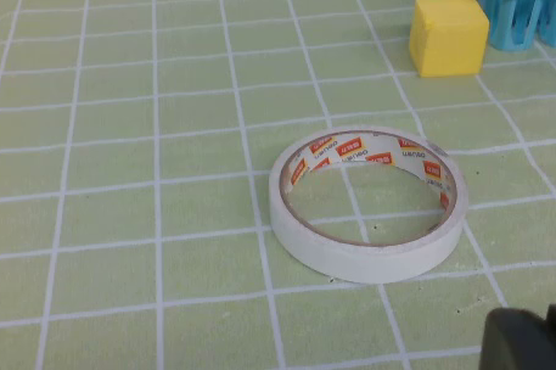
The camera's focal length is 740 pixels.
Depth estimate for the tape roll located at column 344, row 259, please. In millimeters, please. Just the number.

334

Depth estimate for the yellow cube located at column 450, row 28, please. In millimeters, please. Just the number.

448

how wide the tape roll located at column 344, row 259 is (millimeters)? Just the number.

93

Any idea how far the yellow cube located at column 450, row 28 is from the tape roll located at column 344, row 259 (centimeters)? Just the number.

18.7

